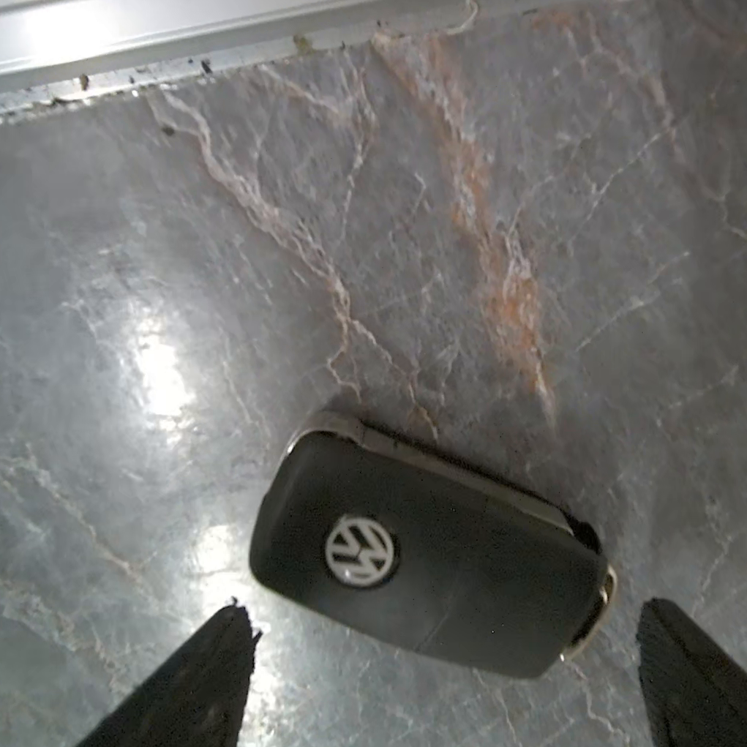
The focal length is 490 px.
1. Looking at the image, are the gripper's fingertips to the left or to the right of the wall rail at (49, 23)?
right
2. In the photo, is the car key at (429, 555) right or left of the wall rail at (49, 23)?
right
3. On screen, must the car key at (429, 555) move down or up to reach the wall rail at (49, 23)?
up
